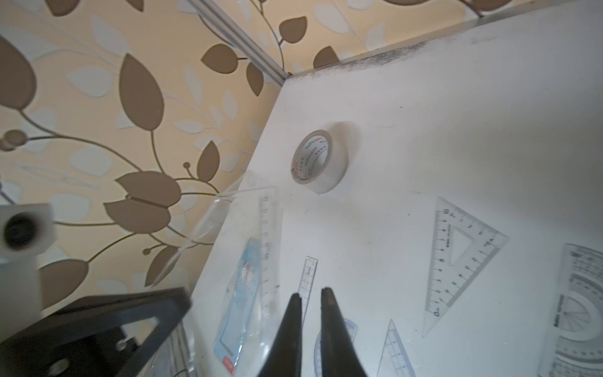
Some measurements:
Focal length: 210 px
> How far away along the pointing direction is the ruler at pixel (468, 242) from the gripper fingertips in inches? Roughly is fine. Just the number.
4
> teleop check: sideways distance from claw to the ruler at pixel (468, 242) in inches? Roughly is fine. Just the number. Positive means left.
-6
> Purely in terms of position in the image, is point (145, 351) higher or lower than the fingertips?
lower
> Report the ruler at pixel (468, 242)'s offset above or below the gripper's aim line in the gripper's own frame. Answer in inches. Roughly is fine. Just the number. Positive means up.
-2
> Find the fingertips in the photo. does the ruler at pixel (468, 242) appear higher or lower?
higher
